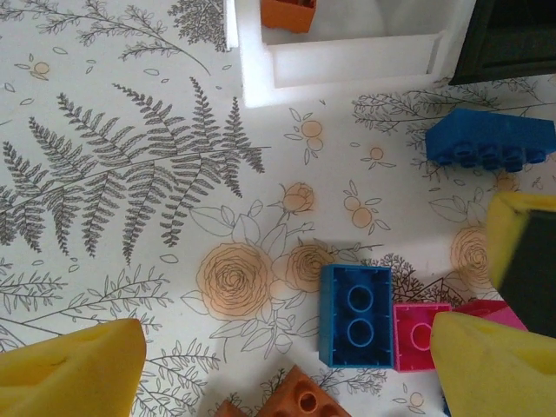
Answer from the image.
Q1. When the gripper slides sideways to push the pink brick at (420, 337), which side of the gripper leads, left or right, from the camera's view?
A. left
B. right
A1. B

Q2. If this photo were mirrored horizontally, on which side of the pink brick at (420, 337) would the gripper appear, right or left?
A. left
B. right
A2. B

